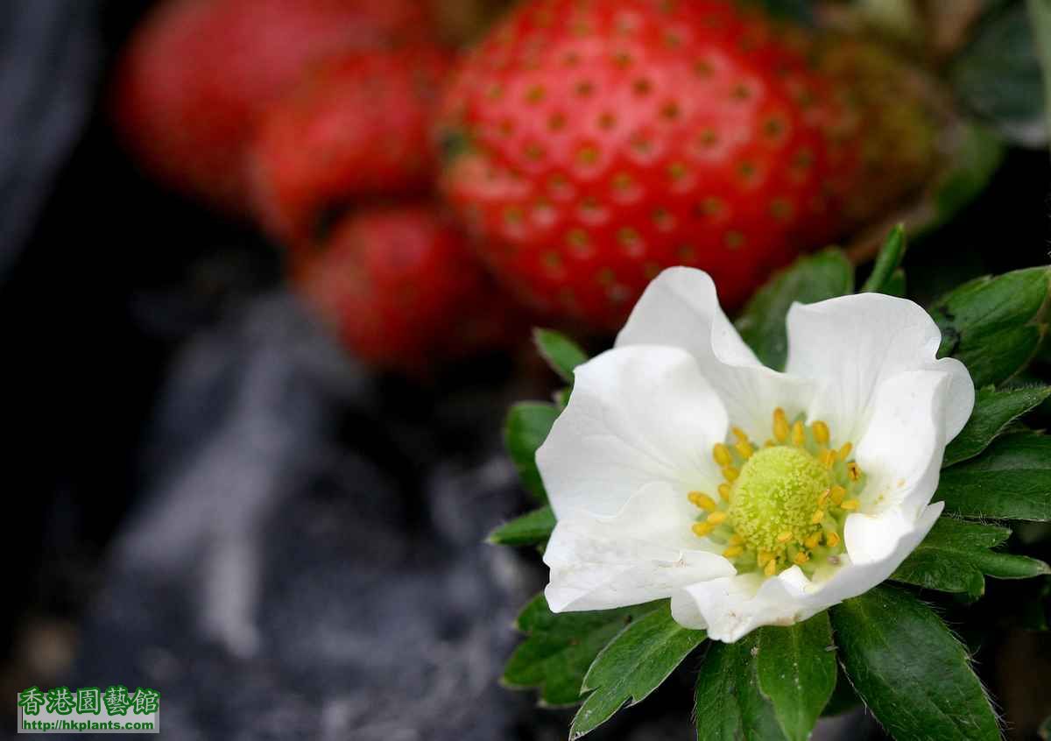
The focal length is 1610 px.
Q1. Give me the difference in range between the spot at pixel (732,141) and the green flower center at (781,499), the first being farther.
A1. 0.030 m

Q2. Give me the difference in range between the red strawberry at (405,291) and the white flower at (748,461), the first being farther.
A2. 0.060 m

Q3. Give me the difference in range between the spot at pixel (336,31) and the spot at pixel (887,415), the first being farther.
A3. 0.086 m

